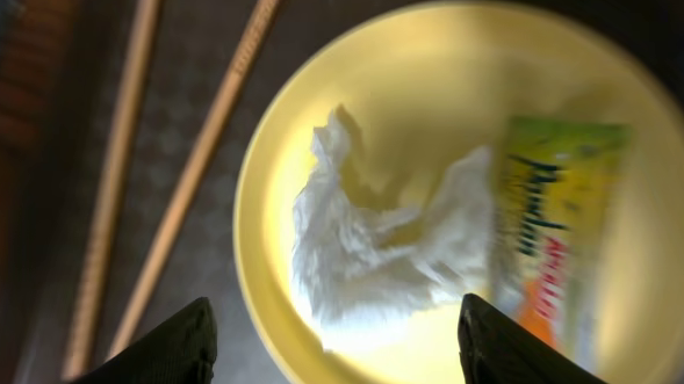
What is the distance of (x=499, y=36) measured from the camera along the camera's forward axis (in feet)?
0.546

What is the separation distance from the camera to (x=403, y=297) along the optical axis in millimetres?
152

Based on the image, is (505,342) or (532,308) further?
(532,308)

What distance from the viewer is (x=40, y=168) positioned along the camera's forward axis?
0.201 m

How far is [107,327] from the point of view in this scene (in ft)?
0.625

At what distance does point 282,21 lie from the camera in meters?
0.193

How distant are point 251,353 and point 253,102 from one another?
125 millimetres

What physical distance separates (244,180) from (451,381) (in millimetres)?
130

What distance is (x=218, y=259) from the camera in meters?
0.188

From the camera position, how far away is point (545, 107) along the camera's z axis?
0.561 feet

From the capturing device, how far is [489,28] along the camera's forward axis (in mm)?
165

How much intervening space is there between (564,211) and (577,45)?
69 mm

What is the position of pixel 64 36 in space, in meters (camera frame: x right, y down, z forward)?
(-0.157, -0.088, 0.206)

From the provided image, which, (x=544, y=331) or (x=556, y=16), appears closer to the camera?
(x=544, y=331)

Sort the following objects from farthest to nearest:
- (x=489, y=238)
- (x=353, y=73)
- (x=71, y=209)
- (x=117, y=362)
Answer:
1. (x=71, y=209)
2. (x=353, y=73)
3. (x=489, y=238)
4. (x=117, y=362)

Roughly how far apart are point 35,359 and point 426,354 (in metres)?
0.203

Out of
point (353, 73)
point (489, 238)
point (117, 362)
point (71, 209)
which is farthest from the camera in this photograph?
point (71, 209)

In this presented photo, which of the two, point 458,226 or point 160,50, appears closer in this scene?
point 458,226

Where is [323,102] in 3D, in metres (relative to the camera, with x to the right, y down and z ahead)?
(-0.009, -0.042, 0.178)

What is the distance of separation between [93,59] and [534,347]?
241 millimetres

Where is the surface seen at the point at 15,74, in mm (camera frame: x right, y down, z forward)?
(-186, -67, 207)

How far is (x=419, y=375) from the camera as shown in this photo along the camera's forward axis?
172 millimetres

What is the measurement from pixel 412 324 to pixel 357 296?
0.039m
